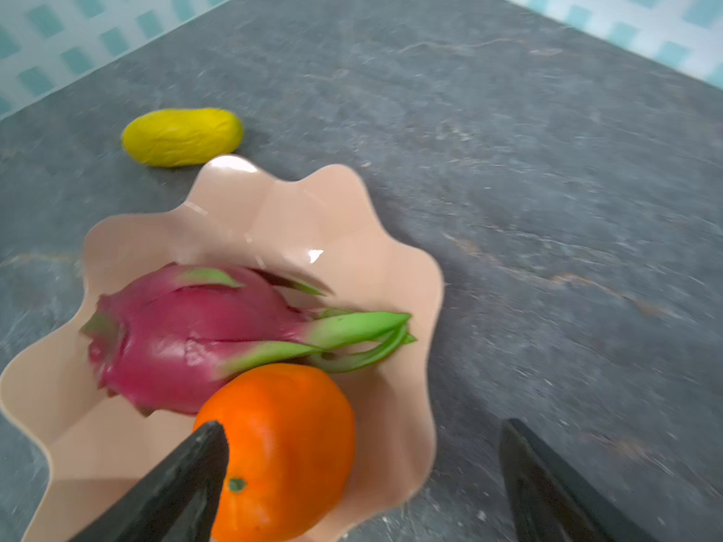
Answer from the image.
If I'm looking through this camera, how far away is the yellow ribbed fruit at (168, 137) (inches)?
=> around 11.9 in
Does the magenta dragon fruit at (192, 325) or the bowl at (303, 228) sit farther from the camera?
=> the bowl
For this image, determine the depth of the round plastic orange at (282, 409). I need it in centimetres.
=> around 13.4 cm
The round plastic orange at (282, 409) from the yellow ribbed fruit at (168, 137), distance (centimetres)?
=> around 28.6 cm
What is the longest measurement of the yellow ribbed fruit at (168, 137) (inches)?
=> around 4.6 in
